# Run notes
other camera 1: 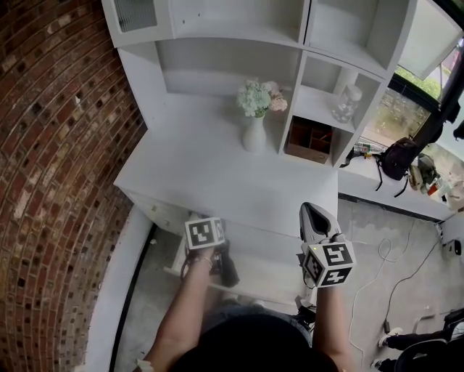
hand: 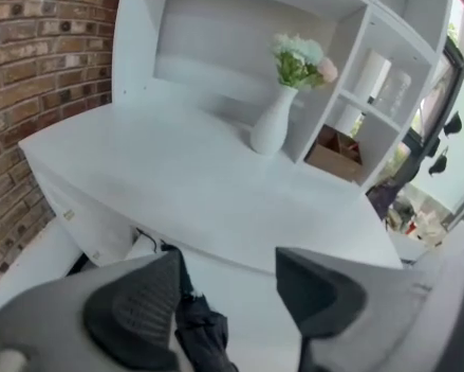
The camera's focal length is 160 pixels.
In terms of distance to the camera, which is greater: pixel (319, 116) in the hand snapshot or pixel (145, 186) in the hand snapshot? pixel (319, 116) in the hand snapshot
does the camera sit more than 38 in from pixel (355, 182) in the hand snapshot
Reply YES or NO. NO
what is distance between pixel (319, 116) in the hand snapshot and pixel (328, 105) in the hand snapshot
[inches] 1.6
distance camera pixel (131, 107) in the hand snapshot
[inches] 18.6
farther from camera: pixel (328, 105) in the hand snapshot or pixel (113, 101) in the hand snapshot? pixel (113, 101) in the hand snapshot
